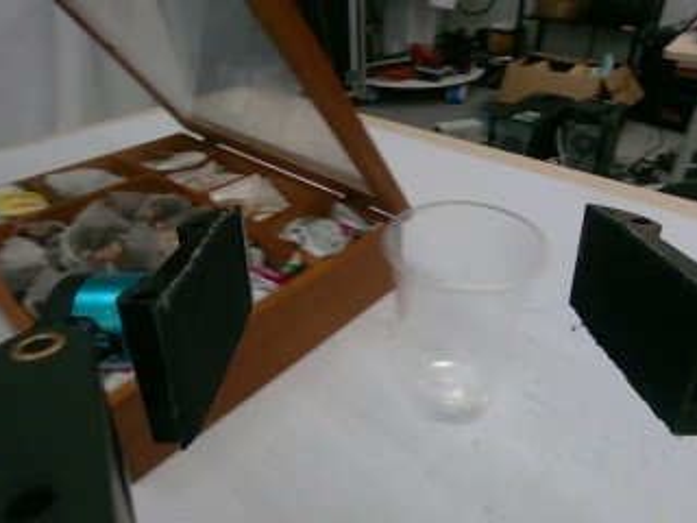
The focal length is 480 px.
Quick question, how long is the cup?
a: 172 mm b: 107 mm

b

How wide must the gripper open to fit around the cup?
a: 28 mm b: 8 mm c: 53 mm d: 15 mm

c

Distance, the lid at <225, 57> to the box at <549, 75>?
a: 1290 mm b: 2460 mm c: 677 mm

b

